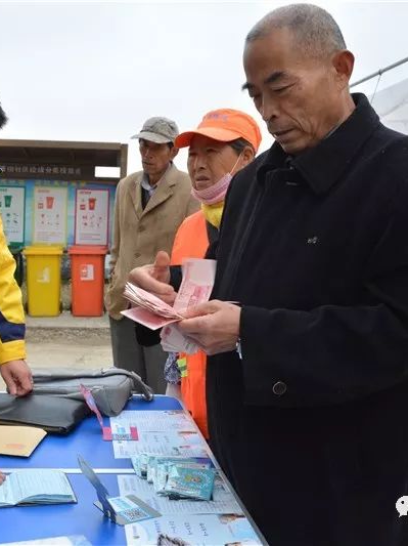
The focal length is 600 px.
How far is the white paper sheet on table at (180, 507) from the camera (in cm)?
154.0
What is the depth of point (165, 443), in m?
1.982
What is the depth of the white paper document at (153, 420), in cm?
224.8
